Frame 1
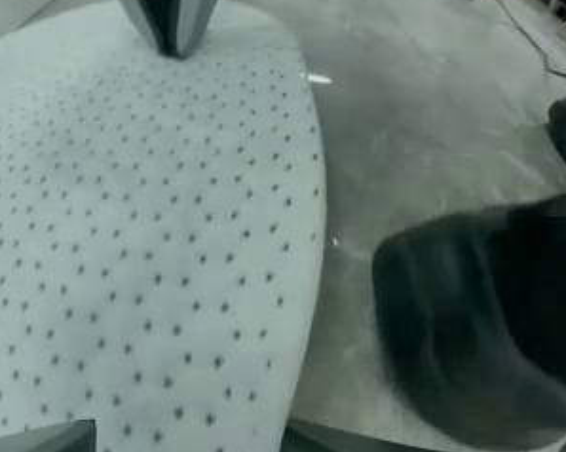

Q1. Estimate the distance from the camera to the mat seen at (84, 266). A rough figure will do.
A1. 11 cm

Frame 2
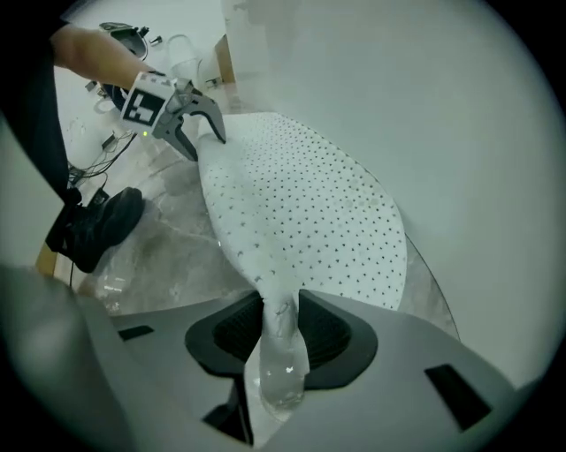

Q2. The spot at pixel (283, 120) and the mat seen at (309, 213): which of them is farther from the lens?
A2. the spot at pixel (283, 120)

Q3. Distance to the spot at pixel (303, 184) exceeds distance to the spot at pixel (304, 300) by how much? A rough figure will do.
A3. 10 cm

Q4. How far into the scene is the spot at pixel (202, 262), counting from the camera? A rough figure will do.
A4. 16 cm

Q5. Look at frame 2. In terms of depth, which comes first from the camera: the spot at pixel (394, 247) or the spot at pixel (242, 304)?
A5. the spot at pixel (242, 304)

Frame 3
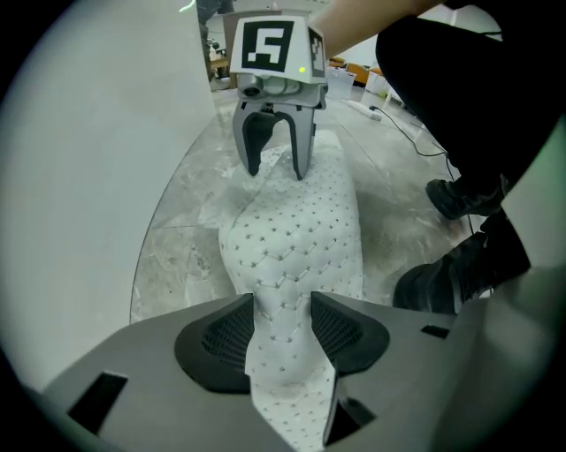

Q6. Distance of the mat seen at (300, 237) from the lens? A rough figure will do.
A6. 11 cm

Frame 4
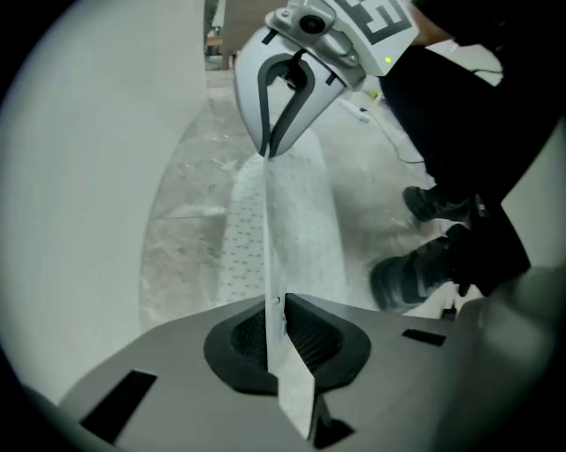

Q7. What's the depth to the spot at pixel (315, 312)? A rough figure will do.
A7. 7 cm

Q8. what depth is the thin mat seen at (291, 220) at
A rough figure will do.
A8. 22 cm

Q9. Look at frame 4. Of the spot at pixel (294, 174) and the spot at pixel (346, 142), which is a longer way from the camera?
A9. the spot at pixel (346, 142)

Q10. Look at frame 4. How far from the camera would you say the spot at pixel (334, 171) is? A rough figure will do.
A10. 32 cm

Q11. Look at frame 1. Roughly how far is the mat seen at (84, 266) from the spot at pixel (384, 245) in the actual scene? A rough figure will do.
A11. 14 cm

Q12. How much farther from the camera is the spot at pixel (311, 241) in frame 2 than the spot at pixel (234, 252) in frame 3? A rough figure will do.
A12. 5 cm

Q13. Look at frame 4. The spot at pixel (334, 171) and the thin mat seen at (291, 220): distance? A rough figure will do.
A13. 21 cm

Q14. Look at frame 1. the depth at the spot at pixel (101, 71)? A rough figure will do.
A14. 21 cm

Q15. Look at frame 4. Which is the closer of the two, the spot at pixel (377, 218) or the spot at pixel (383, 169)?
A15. the spot at pixel (377, 218)

